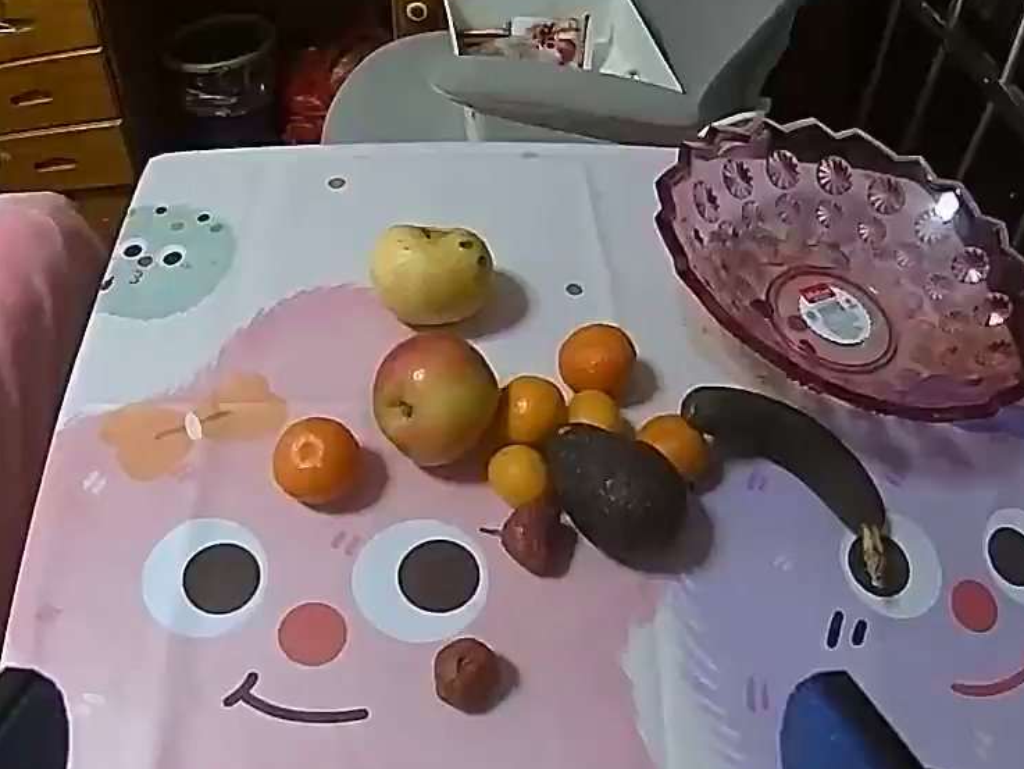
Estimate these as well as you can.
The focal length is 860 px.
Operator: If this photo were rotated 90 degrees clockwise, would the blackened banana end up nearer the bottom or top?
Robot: bottom
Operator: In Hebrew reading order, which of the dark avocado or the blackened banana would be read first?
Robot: the blackened banana
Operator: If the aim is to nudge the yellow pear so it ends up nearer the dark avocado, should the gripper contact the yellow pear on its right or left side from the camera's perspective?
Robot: left
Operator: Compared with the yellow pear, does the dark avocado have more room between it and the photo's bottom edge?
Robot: no
